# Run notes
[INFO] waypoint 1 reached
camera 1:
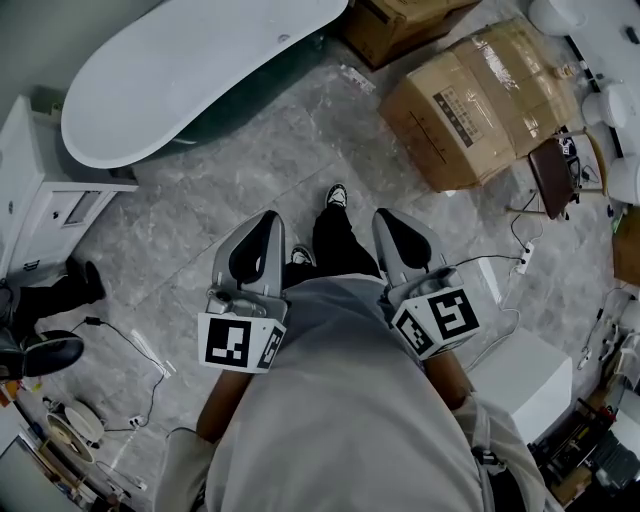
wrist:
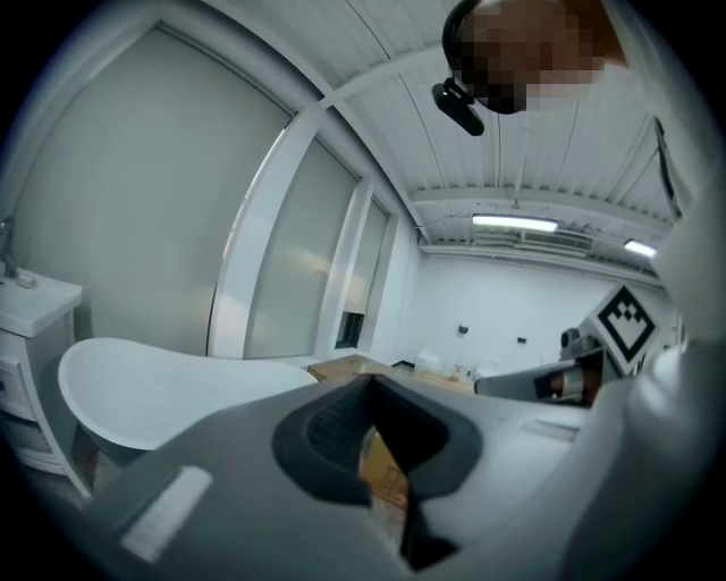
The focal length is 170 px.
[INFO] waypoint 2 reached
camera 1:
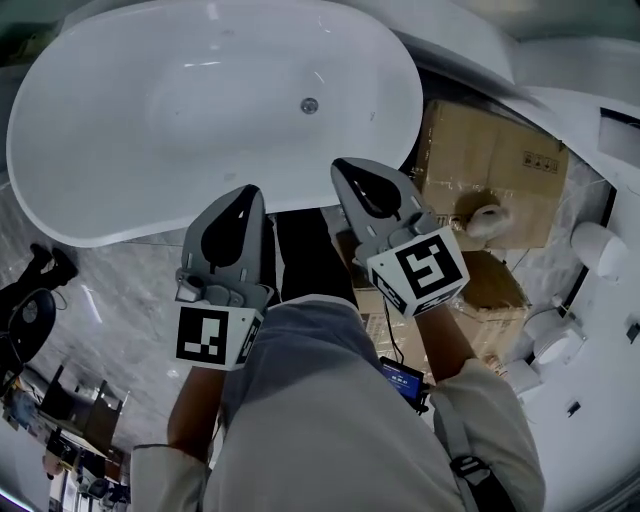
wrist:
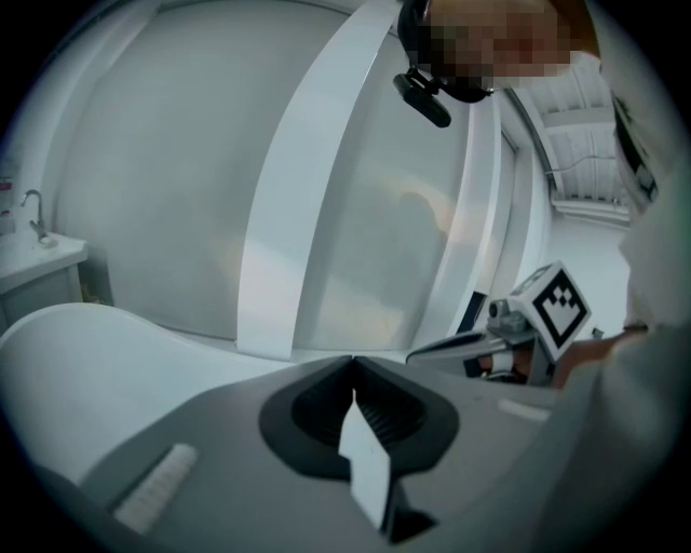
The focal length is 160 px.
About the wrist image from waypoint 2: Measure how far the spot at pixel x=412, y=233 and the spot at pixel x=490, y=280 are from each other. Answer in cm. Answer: 123 cm
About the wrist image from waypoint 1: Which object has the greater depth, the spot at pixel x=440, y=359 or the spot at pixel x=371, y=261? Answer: the spot at pixel x=440, y=359
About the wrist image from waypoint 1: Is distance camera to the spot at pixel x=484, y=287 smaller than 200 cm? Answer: no
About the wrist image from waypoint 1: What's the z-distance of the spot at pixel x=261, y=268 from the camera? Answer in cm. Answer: 125 cm
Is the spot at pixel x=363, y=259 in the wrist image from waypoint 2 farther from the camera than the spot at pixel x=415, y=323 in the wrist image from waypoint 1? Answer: no
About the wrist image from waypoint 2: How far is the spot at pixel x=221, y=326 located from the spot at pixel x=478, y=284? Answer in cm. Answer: 192 cm
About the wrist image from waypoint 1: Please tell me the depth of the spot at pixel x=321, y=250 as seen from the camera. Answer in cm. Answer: 177 cm
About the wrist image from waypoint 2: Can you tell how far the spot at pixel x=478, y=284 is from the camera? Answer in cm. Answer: 127 cm
